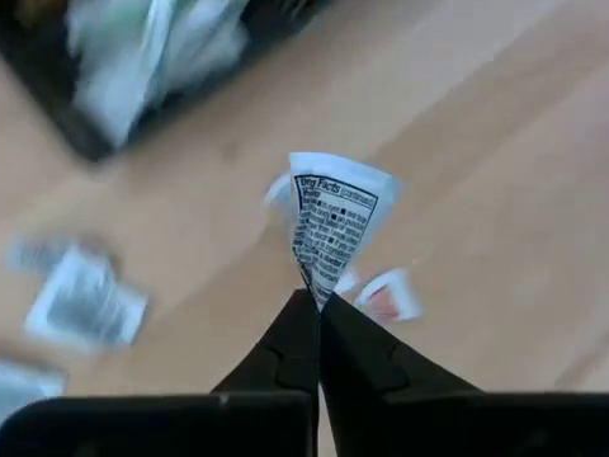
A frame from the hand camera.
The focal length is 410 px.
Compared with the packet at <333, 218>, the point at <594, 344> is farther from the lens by 6.4 inches.
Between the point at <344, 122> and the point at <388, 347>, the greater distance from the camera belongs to the point at <344, 122>.
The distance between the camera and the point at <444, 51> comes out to 10.0 inches.
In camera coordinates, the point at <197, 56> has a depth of 7.9 inches.
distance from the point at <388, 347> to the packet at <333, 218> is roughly 1.5 inches
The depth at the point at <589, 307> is 10.5 inches.
